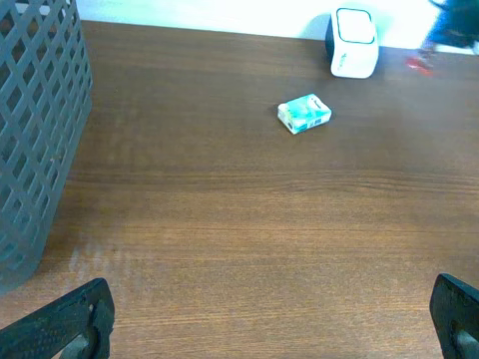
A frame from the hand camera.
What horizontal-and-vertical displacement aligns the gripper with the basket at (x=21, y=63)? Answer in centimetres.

21.9 centimeters to the left and 4.1 centimeters up

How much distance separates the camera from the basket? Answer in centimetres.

about 27.7 centimeters

